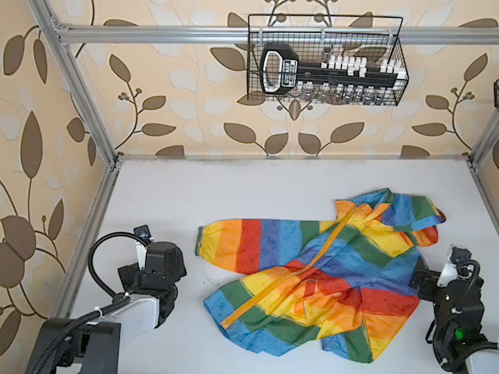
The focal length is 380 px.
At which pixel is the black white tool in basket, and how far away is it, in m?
(281, 71), 0.849 m
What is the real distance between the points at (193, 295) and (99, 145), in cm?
60.5
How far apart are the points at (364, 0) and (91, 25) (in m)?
0.66
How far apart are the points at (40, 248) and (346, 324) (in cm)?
73.6
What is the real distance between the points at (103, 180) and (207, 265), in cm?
51.1
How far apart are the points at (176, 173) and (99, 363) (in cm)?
79.7
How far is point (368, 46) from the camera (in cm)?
93.6
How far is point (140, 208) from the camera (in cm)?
110.6
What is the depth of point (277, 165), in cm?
121.8
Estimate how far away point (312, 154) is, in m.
1.26
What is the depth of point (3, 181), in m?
0.78
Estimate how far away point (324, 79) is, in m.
0.86
